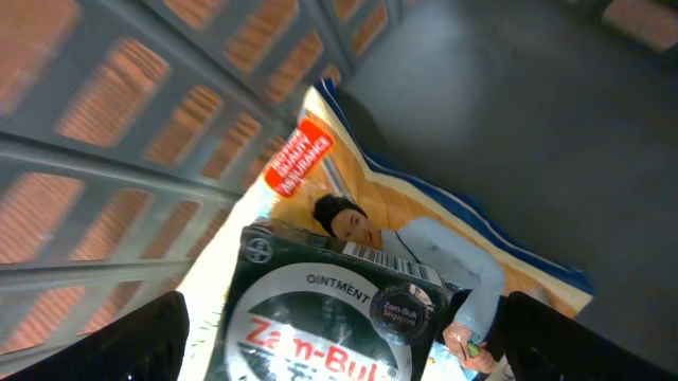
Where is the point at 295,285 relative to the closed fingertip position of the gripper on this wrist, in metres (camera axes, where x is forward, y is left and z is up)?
(0.005, 0.013, 0.006)

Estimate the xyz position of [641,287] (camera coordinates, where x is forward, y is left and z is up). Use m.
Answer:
(0.132, -0.116, -0.037)

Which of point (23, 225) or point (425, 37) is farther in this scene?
point (425, 37)

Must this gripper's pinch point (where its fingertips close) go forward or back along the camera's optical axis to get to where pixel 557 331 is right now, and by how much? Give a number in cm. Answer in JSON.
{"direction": "back", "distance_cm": 2.4}

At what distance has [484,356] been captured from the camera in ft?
0.375

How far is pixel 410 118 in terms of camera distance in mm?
154

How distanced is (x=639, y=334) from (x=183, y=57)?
18.2cm

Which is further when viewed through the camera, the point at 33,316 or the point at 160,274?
the point at 160,274

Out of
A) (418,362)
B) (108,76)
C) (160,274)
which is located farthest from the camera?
(160,274)

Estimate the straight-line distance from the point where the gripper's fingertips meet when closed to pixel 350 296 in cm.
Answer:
0.6

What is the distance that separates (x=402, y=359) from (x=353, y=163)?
64 mm

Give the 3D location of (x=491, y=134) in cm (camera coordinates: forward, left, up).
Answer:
(14.9, -6.5, 2.4)

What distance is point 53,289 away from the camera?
0.100m

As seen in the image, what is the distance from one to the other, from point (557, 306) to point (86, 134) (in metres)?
0.152

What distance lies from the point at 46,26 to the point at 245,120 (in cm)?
5.9

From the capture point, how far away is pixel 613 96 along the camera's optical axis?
14.0 centimetres

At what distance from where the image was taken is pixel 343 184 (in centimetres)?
11.8

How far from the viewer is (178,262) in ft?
0.455

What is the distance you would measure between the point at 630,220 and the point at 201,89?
16.4 centimetres

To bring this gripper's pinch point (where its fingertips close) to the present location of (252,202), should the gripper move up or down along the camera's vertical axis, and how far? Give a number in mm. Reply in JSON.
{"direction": "up", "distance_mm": 29}

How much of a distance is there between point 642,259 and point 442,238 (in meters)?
0.085

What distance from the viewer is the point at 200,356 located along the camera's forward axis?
127mm

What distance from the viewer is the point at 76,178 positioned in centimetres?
8.3

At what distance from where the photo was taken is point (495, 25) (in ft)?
0.489

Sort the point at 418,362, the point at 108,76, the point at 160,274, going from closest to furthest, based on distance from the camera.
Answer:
the point at 108,76, the point at 418,362, the point at 160,274

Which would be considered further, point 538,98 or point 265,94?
point 538,98

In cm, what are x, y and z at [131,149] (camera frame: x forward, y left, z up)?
(9.1, 5.5, 1.1)
